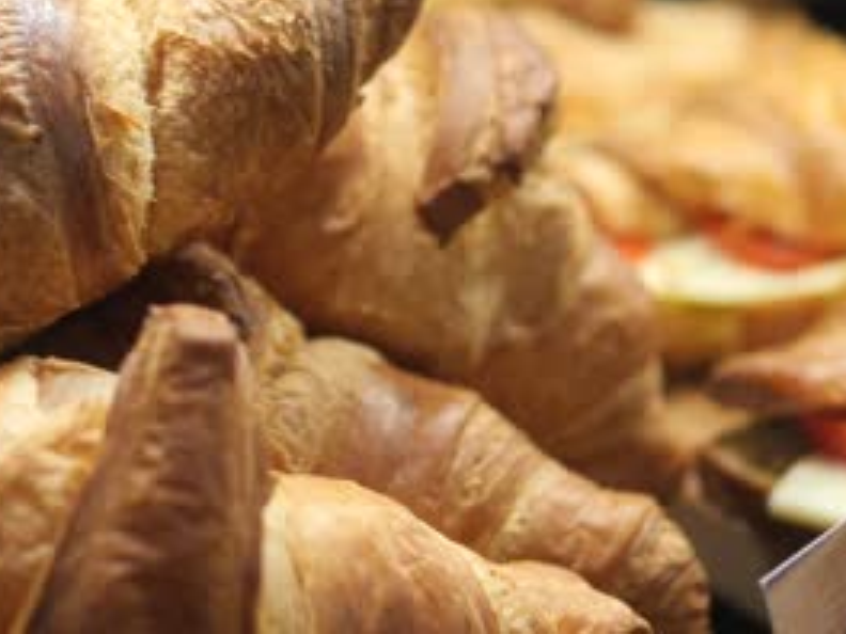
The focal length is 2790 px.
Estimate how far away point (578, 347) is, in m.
0.614
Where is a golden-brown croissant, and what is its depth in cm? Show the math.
Position in the image: (469, 254)
Opposite edges: (360, 107), (655, 485)
Span in the image = √((655 - 360)² + (485 - 107)²) = 479 px
Actual span ≈ 10.3 cm
Depth = focal length × actual span / span in the image = 2790 × 10.3 / 479 = 60.0 cm
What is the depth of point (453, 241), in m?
0.595
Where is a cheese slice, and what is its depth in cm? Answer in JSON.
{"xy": [770, 286], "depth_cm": 77.3}
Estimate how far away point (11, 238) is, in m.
0.521
